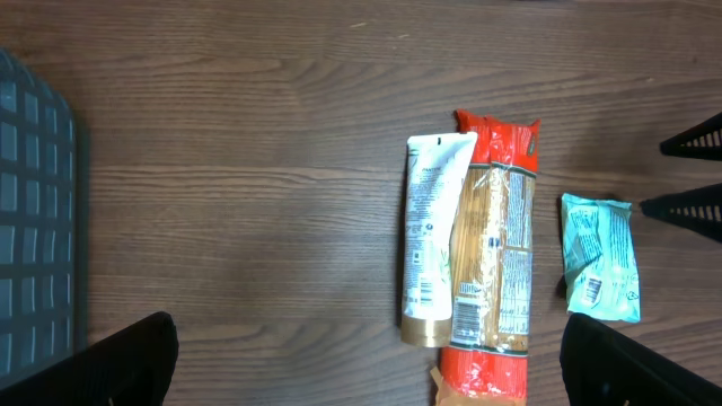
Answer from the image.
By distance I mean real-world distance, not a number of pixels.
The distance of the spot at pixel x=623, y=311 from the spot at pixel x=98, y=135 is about 569 mm.
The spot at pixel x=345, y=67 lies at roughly 409 mm from the camera.
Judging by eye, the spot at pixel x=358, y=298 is 381 mm from the camera.
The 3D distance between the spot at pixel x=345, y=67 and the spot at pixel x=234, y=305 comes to 281 mm.
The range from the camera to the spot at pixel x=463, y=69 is 422 mm.
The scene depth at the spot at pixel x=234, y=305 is 370 mm.
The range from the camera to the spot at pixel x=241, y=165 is 386 mm.
